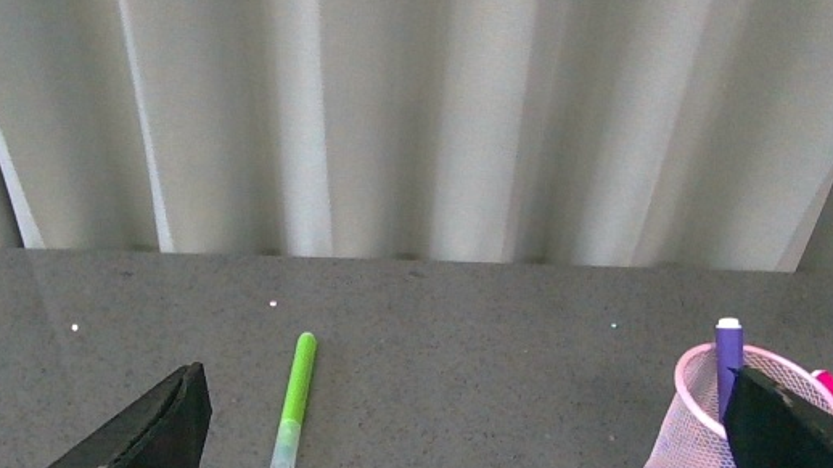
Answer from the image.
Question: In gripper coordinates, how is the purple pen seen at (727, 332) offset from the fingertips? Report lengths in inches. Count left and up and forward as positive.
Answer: [-7.5, -6.5, 9.4]

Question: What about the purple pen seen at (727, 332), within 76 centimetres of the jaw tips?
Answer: Yes

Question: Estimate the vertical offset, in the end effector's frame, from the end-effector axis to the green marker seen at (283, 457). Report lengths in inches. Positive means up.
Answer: -10.3

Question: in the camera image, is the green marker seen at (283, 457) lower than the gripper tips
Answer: Yes

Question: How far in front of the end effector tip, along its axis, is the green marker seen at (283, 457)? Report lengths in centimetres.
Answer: 22.8

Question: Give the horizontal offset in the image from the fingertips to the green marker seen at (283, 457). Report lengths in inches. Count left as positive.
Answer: 3.5

